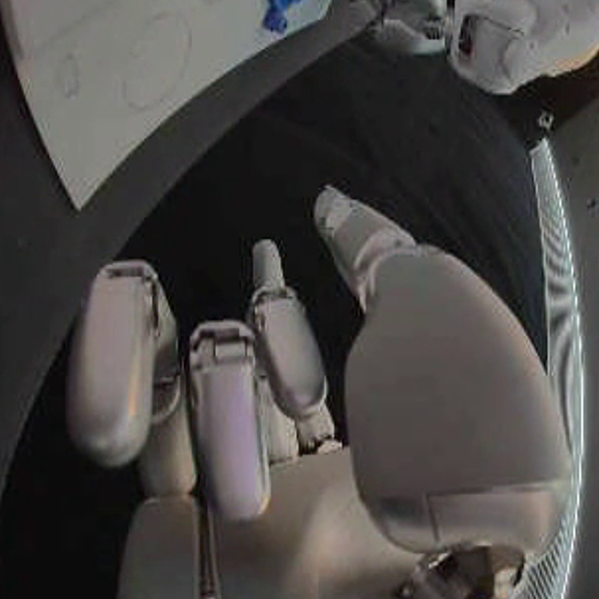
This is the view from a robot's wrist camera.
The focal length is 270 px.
What's the camera's distance to pixel column 244, row 26? About 8.1 inches.
What's the camera's distance to pixel column 174, row 139? About 9.9 inches.
What's the camera's distance to pixel column 143, row 117? About 7.0 inches.
